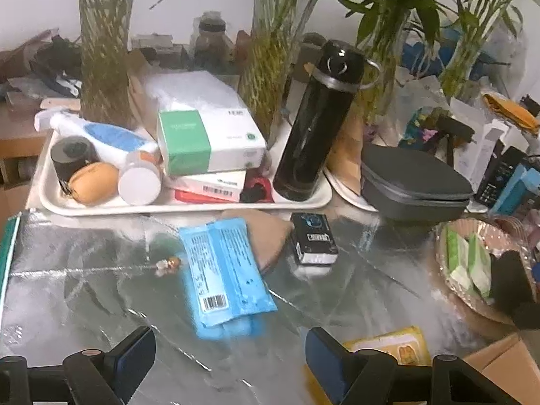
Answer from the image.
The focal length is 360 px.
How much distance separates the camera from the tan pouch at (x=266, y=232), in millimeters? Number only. 456
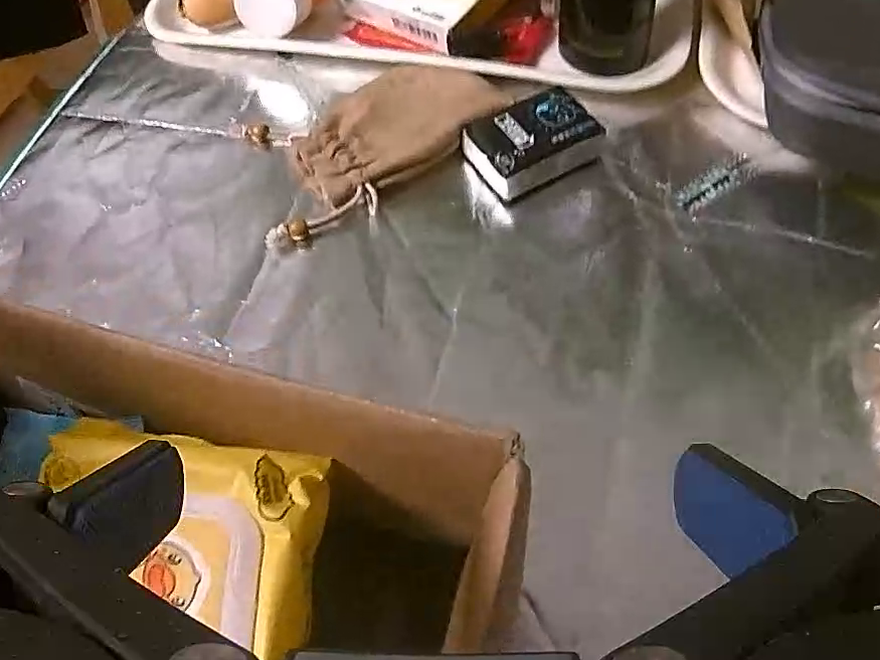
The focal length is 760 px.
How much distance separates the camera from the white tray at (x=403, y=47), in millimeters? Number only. 524
